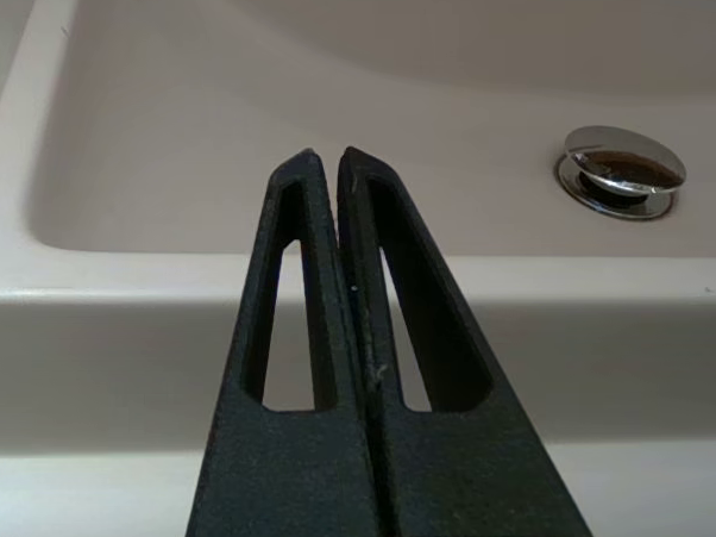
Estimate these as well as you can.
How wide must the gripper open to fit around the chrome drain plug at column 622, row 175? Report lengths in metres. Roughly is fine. I'd estimate 0.06 metres.
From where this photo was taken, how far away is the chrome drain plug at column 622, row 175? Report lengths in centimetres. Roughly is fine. I'd say 41 centimetres.
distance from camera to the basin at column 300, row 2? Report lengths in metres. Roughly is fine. Around 0.45 metres.
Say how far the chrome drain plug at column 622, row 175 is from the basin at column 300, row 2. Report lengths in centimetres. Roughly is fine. 20 centimetres
